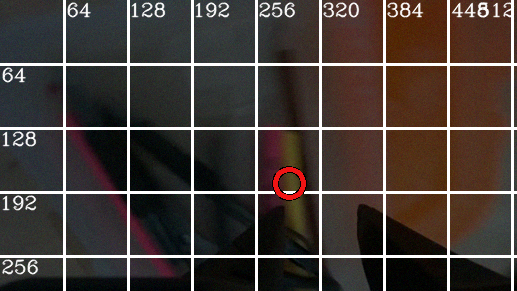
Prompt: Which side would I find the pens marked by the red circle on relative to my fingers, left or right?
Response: left

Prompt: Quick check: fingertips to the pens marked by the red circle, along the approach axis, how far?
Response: 6 cm

